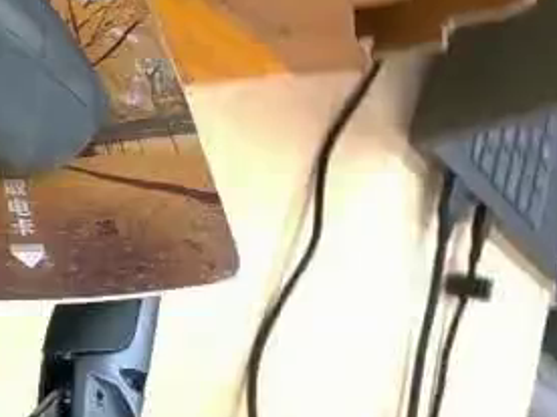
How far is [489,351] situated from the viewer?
0.572 meters

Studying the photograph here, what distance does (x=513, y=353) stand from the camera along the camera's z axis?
1.973 ft

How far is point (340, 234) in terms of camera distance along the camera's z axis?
1.454 feet

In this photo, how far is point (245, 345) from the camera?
385mm

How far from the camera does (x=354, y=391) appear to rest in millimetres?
454

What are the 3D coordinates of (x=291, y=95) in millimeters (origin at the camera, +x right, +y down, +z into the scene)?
(4, -51, 413)

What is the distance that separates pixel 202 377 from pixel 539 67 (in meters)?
0.211

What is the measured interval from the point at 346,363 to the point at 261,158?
0.120 meters

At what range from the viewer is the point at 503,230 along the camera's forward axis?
56.9 centimetres

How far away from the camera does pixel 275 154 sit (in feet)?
1.318

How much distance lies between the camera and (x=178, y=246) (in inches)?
4.76

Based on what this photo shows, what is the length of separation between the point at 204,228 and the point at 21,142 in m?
0.033

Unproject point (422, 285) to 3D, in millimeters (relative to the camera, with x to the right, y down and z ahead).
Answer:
(75, 43, 508)

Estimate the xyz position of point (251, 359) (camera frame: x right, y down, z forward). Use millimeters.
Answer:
(-13, 66, 383)

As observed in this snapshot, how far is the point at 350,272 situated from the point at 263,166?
87 mm

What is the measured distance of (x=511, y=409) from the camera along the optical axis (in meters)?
0.600

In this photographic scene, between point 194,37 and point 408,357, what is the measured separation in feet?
0.846
